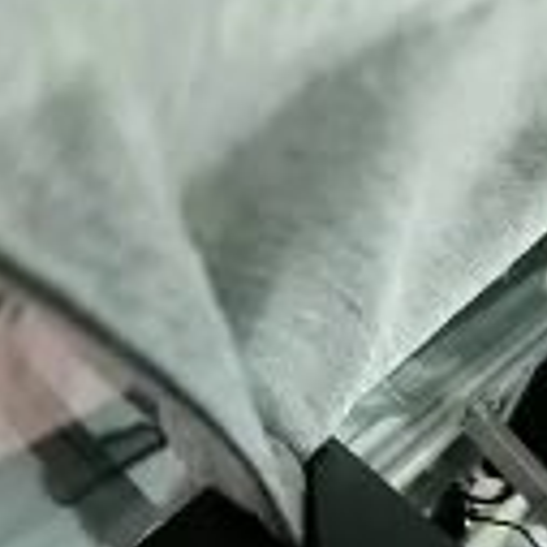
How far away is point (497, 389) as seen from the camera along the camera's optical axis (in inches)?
29.02

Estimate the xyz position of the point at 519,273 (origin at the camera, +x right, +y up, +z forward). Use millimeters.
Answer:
(170, 0, 713)

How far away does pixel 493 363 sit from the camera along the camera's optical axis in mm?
740

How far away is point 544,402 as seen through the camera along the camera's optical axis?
82.3 cm

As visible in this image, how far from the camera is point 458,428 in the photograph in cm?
69.0

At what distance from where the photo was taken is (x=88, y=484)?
432mm

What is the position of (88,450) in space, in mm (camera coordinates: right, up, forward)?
(-74, -71, 413)

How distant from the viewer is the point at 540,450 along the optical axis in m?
0.84

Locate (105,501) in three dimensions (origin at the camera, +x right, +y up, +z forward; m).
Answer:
(-0.074, -0.100, 0.452)

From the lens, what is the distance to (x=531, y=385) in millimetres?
822

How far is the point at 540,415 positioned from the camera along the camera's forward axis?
82.8 cm

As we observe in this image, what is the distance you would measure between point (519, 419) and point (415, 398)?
0.20 metres

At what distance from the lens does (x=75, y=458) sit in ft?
1.35
